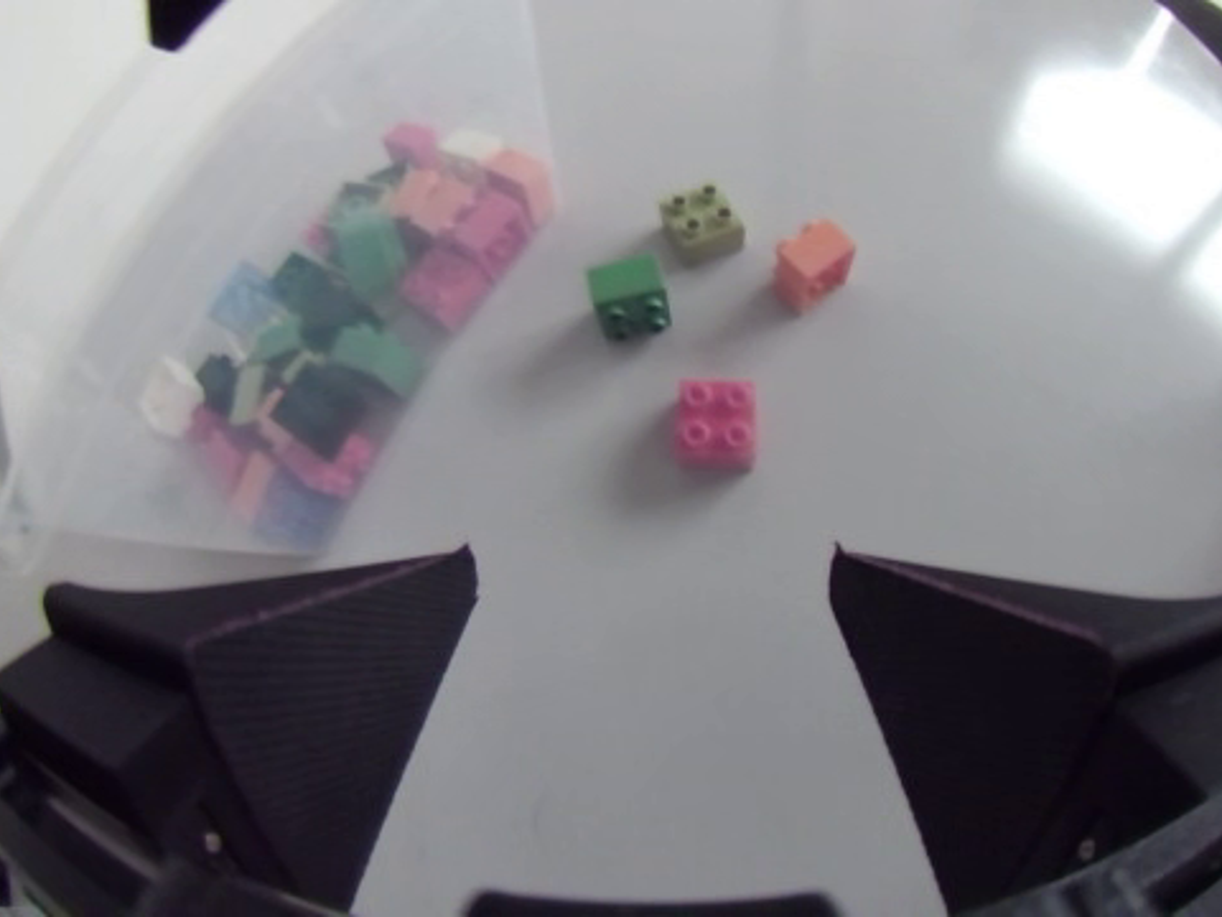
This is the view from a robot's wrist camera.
### How much distance separates the camera from the olive brick located at 701,222?
25.5 cm

### Do you know how wide the red brick located at 716,424 is?
3.2 cm

### I'd like the distance from the camera to the orange brick located at 810,261.
23.3 cm

### Find the true width of the green brick located at 632,296.
3.1 cm

